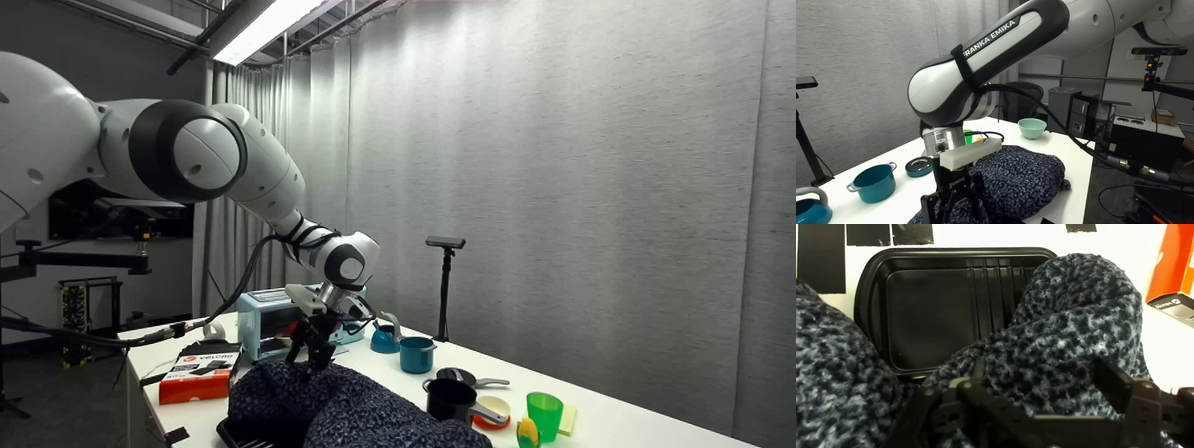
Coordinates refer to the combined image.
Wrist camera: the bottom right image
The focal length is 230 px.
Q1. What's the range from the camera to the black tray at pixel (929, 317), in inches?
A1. 10.9

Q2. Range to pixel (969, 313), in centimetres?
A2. 28.8

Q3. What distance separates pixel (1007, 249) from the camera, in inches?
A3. 11.8

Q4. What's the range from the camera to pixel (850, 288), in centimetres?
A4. 26.8

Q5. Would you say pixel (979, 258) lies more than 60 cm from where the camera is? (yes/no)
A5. no

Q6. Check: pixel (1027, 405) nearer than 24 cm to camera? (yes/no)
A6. yes

